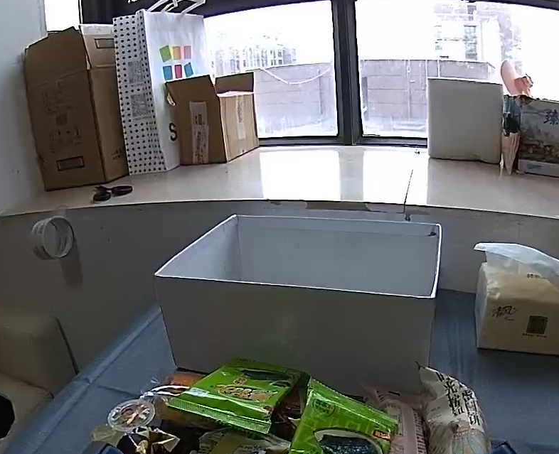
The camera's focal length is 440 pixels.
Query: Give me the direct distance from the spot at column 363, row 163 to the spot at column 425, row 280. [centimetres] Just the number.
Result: 39.0
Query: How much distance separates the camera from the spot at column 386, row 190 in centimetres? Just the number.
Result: 66.7
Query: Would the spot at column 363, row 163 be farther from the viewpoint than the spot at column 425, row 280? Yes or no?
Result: yes
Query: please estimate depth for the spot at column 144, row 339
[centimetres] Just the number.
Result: 55.1
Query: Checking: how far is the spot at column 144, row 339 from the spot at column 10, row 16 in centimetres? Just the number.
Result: 93.2
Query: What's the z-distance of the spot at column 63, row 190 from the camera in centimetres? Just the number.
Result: 99.1
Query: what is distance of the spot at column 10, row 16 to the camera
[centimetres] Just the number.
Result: 87.1
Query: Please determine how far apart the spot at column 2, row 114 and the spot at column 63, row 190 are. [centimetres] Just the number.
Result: 26.5
